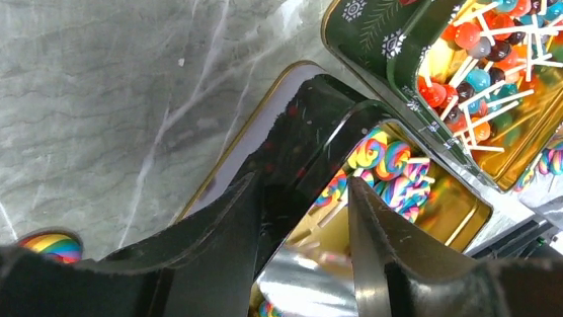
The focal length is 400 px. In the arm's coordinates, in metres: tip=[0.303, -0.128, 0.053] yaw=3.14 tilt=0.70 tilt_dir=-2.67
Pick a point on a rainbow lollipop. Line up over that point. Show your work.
Rainbow lollipop: pixel (60, 245)
Where the gripper would land: (304, 182)
Offset right in the picture ≈ -0.083 m
Offset up in the picture ≈ -0.017 m
Picture right, in the arm's axes = (cos(yaw), sin(yaw)) = (cos(3.14), sin(3.14)) = (-1.000, 0.002)
Picture up, in the arm's axes = (-sin(yaw), cos(yaw)) = (-0.002, -1.000)
Move = offset right × picture right + offset up × picture up = -0.083 × (-1.000, 0.002) + (-0.017) × (-0.002, -1.000) = (0.083, 0.017) m
Target = tip + move = (0.303, -0.128) + (0.083, 0.017) = (0.386, -0.111) m
Distance to move = √(0.083² + 0.017²) = 0.085 m
Lined up already (within 0.02 m)? 0.085 ≥ 0.02, so no
